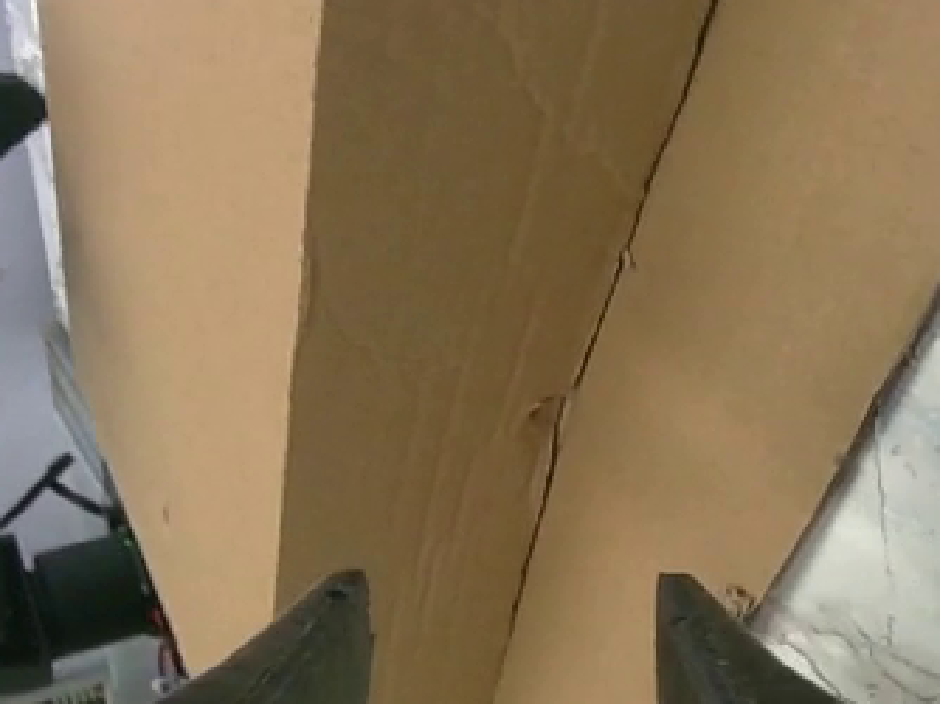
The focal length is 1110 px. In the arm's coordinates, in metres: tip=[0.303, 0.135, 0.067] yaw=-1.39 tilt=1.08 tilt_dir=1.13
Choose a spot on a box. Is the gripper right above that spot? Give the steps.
Box: at (381, 18)
Spot straight below the gripper: (798, 509)
Offset right in the picture ≈ -0.020 m
Offset up in the picture ≈ 0.073 m
Picture right, in the arm's axes = (cos(yaw), sin(yaw)) = (cos(-1.39), sin(-1.39)) = (0.180, -0.984)
Picture up, in the arm's axes = (-sin(yaw), cos(yaw)) = (0.984, 0.180)
Move = offset right · picture right + offset up · picture up = -0.020 · (0.180, -0.984) + 0.073 · (0.984, 0.180) = (0.068, 0.033) m
Target = tip + move = (0.303, 0.135) + (0.068, 0.033) = (0.371, 0.168) m
Distance to move = √(0.068² + 0.033²) = 0.076 m
Lined up (within 0.02 m)? 0.076 ≥ 0.02, so no
